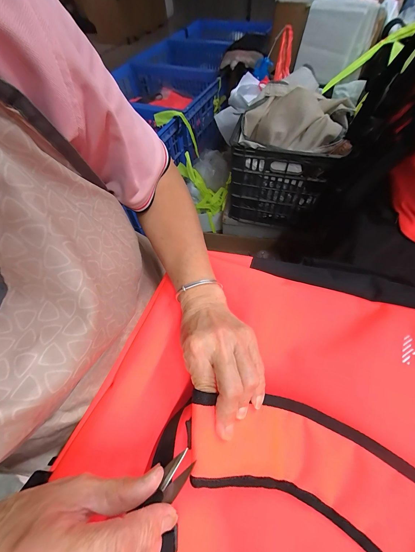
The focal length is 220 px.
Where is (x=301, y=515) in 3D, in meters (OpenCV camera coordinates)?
(0.086, 0.219, 0.195)

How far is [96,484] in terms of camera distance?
6.26 inches

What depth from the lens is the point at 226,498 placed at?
209 mm

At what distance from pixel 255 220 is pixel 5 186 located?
764 mm

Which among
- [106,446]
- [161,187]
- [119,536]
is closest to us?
[119,536]

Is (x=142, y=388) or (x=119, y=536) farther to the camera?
(x=142, y=388)

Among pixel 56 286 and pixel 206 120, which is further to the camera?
pixel 206 120

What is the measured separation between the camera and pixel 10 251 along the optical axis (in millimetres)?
129

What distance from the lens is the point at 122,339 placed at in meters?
0.271

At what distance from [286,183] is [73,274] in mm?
673

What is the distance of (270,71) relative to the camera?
2.537 feet

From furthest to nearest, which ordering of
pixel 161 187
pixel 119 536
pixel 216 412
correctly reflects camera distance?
1. pixel 161 187
2. pixel 216 412
3. pixel 119 536

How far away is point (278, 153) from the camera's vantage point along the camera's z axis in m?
0.590

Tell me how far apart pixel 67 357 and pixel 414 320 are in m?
0.344

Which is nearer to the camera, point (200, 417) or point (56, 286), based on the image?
point (56, 286)

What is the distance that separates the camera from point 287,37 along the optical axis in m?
0.617

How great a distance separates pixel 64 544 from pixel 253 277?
0.277m

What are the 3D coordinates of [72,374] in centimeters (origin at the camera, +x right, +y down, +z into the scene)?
(-8.6, 6.4, 13.9)

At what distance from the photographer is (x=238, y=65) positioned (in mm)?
1240

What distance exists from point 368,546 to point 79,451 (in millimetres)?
262

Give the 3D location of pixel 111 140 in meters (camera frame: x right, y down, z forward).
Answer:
(-0.088, -0.125, 0.204)

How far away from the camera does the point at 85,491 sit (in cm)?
15.4

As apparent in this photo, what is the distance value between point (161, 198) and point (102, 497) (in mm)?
294
